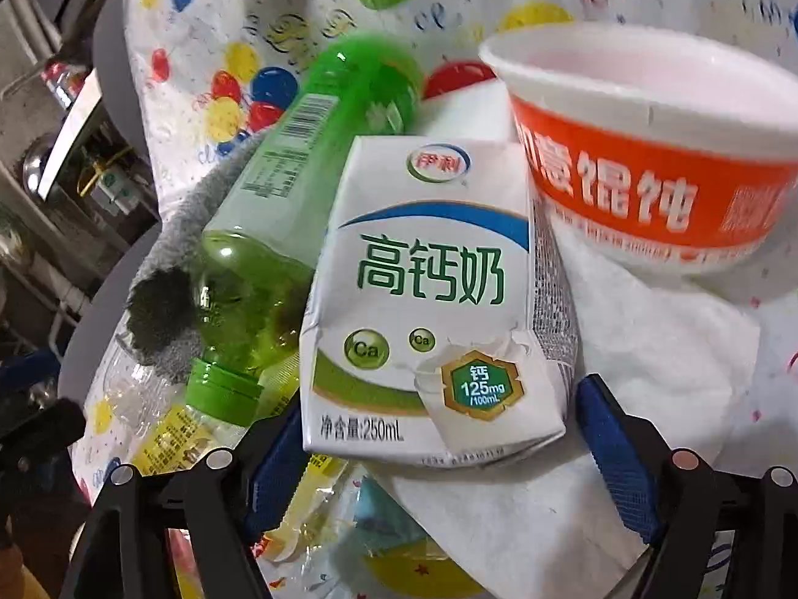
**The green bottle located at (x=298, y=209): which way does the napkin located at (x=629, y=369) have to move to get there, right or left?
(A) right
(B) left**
(B)

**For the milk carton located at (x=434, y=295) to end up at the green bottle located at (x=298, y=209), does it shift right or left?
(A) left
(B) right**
(A)

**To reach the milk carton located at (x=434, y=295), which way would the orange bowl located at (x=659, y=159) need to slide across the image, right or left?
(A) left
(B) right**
(A)

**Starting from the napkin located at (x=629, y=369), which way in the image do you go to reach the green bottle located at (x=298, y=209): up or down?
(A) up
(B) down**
(A)

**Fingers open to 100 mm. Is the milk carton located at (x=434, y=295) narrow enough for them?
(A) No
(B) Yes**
(B)

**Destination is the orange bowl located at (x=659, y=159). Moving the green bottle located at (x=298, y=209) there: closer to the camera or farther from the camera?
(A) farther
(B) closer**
(B)

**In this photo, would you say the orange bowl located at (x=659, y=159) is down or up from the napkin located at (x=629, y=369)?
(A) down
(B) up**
(B)

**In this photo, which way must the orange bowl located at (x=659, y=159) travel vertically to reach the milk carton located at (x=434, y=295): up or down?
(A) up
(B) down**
(B)

